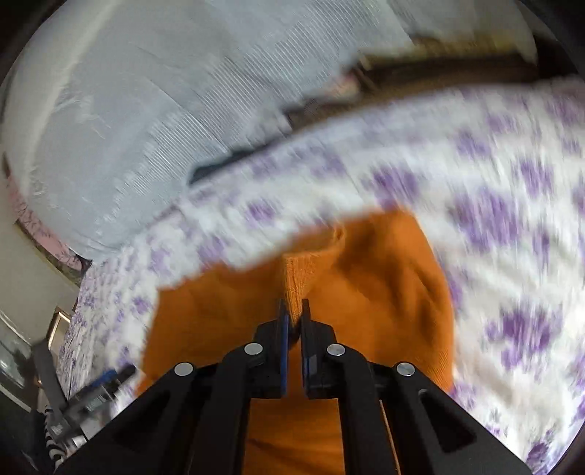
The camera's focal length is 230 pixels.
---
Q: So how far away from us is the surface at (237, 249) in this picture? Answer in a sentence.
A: The depth is 0.259 m.
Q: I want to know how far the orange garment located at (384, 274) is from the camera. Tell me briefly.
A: Estimated at 0.132 m.
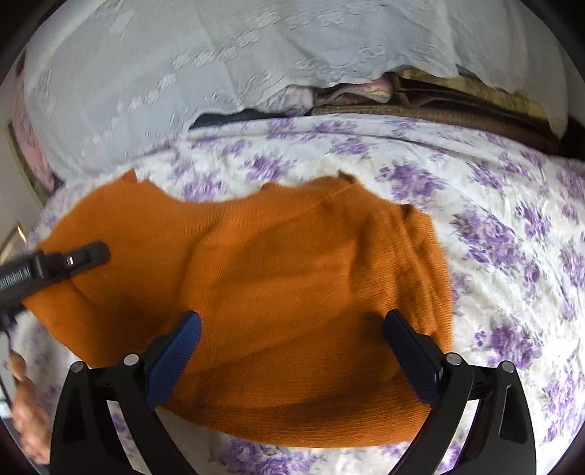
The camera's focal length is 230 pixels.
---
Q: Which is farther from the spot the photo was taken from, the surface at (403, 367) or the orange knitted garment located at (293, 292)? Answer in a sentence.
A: My answer is the orange knitted garment located at (293, 292).
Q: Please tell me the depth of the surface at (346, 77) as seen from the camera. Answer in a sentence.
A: The surface at (346, 77) sits about 0.314 m away.
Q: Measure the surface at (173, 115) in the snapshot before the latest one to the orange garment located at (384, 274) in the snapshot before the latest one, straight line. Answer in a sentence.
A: It's about 0.521 m.
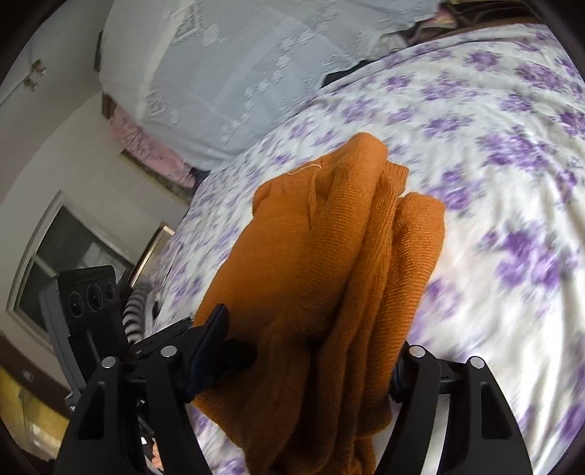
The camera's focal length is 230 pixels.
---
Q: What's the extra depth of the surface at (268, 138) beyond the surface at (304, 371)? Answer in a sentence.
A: My estimate is 0.509 m.
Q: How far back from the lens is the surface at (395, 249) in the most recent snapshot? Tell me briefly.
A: 0.090 m, roughly.
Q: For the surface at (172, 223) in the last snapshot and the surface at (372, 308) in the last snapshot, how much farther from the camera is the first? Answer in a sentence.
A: It's 1.524 m deeper.
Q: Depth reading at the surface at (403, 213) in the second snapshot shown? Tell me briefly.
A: Roughly 0.149 m.
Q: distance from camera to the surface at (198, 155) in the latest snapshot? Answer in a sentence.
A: It's roughly 0.989 m from the lens.
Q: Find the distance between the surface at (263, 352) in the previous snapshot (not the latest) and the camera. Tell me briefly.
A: 0.113 m or so.
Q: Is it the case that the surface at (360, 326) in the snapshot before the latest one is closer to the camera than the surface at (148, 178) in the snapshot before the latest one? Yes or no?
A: Yes.
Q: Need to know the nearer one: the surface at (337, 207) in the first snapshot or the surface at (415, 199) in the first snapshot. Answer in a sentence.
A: The surface at (415, 199) in the first snapshot is nearer.
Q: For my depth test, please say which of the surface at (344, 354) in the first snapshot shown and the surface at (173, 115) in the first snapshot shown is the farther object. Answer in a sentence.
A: The farther one is the surface at (173, 115) in the first snapshot shown.
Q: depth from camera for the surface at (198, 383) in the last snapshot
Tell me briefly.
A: Estimated at 0.068 m.
